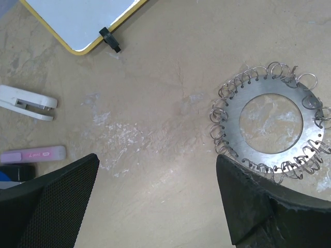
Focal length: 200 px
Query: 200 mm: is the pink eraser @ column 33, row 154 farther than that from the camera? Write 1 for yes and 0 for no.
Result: 1
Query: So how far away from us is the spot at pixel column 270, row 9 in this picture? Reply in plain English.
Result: The depth is 294 mm.
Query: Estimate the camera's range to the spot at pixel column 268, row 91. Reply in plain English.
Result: It's 288 mm away.
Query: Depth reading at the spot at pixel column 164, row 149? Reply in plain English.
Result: Maybe 311 mm.
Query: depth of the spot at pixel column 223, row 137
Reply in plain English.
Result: It's roughly 295 mm from the lens.
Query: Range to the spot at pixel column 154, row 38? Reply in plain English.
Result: The spot at pixel column 154, row 38 sits about 324 mm away.
